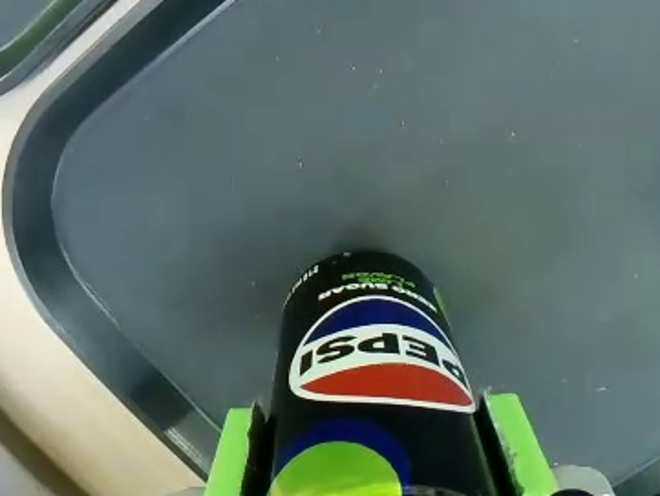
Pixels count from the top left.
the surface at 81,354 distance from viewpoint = 224 millimeters
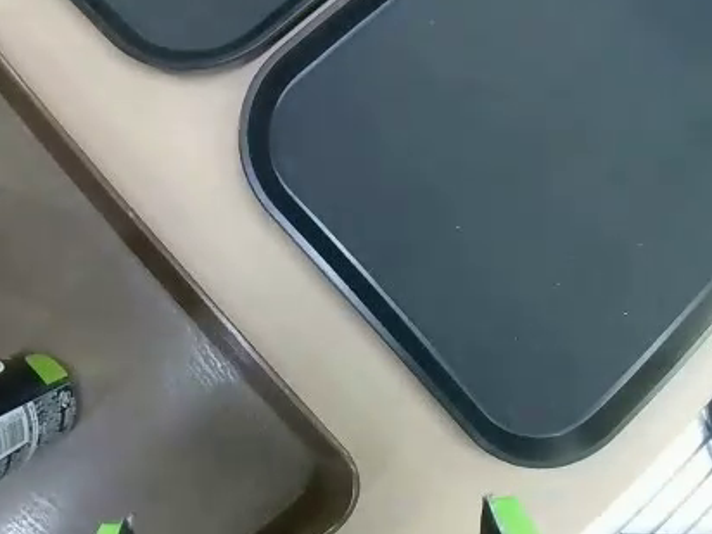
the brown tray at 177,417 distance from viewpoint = 308 millimeters
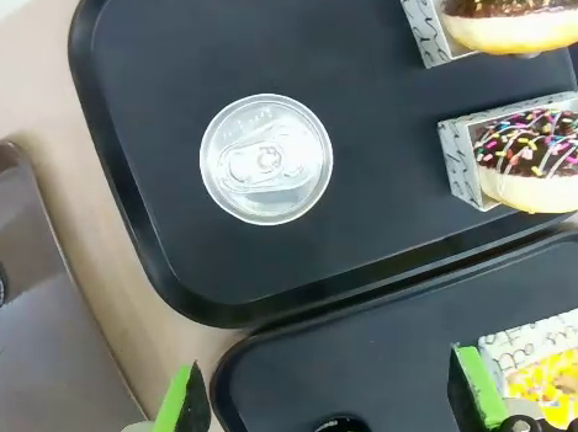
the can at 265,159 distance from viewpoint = 285 millimeters
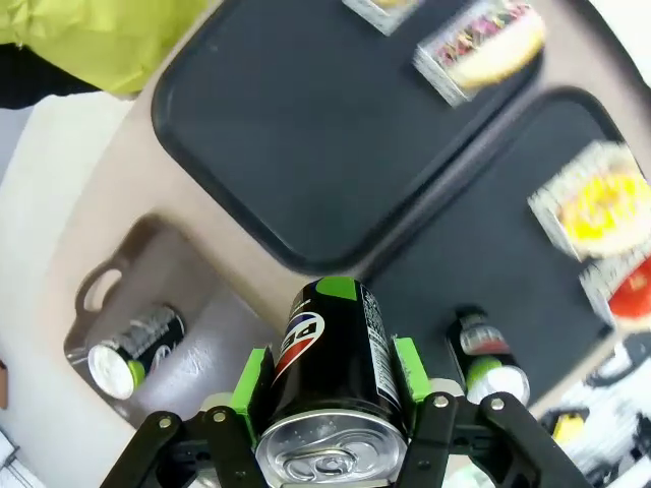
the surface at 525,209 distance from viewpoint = 320 millimeters
